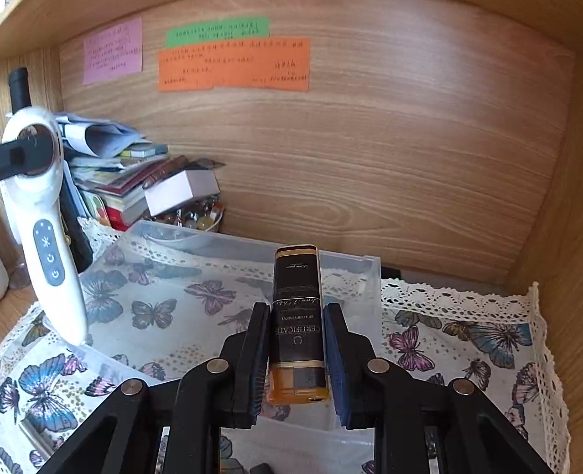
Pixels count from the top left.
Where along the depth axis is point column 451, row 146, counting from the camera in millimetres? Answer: Around 269 mm.
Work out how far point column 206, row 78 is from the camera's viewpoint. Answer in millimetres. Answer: Somewhere near 301 mm.
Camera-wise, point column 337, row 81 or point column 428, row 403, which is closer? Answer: point column 428, row 403
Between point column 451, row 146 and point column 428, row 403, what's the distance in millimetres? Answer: Around 292 mm.
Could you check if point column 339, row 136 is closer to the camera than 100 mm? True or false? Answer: false
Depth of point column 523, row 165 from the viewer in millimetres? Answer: I'd estimate 243 mm.
